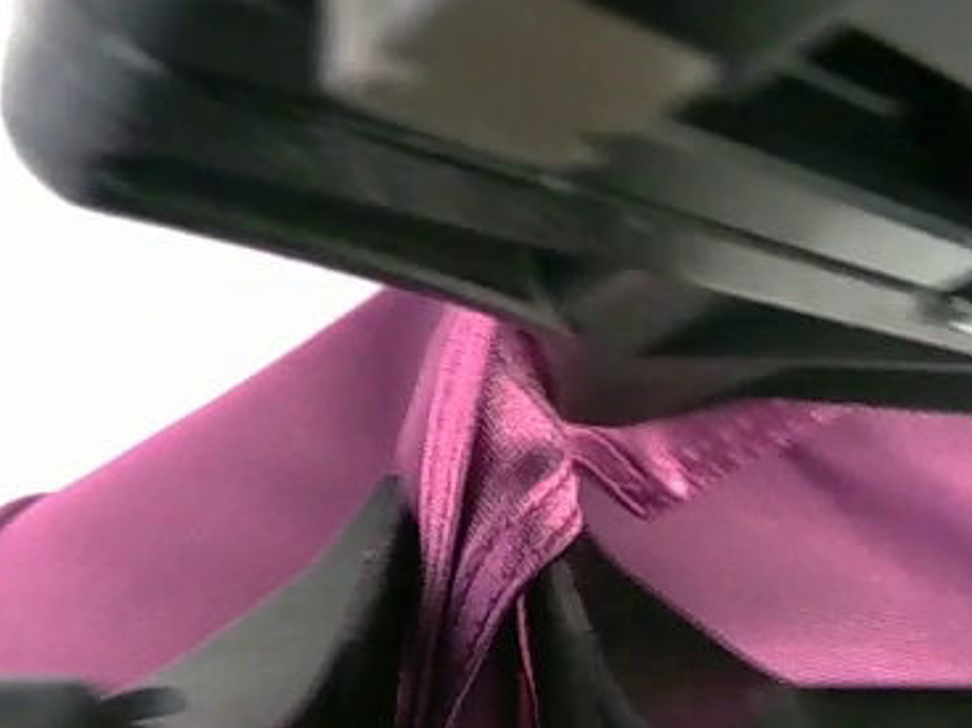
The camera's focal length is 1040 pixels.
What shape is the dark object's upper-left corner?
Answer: The corner is rounded.
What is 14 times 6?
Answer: 14 times 6 is 84.
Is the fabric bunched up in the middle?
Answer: Yes, it is gathered into folds there.
For the spot at x=488, y=538, what's the left/right correction for the gripper?
Answer: right by 0.4 cm
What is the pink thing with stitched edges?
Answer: It is a piece of fabric with stitched hems.
